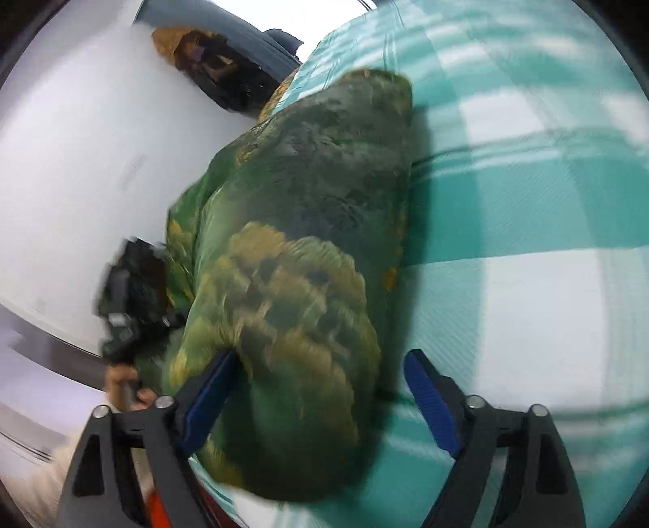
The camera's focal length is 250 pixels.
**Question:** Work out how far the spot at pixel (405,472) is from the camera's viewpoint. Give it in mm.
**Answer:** about 98 mm

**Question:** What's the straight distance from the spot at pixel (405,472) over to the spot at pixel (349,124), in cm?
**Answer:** about 20.6 cm

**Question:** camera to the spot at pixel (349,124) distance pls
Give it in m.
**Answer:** about 0.136 m

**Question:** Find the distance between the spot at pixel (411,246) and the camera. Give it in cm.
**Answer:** about 14.4 cm

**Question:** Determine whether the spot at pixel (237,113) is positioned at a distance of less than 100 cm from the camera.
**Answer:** nope

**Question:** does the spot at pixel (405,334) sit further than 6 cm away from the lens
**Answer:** yep

